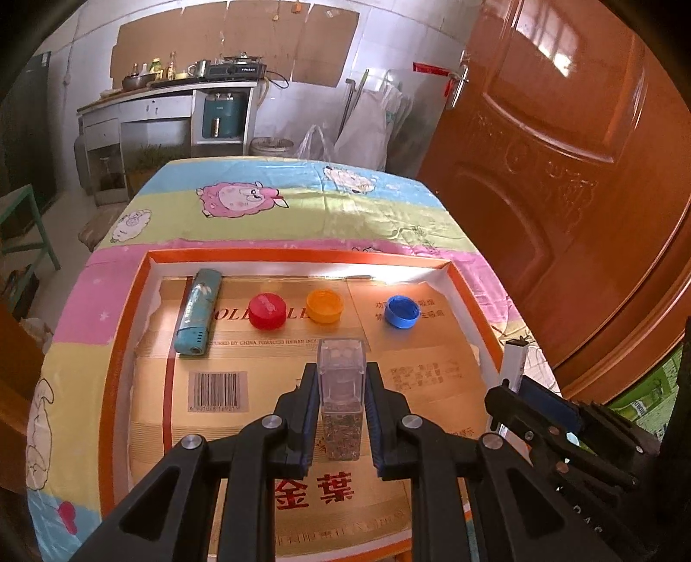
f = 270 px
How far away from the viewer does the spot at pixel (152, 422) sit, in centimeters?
12.4 centimeters
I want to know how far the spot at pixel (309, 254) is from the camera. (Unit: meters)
0.226 meters
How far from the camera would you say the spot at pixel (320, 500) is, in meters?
0.127 meters
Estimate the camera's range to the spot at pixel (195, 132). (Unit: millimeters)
1116 millimeters
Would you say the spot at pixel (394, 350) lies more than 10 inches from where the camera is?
no
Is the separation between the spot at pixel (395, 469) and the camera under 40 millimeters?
no
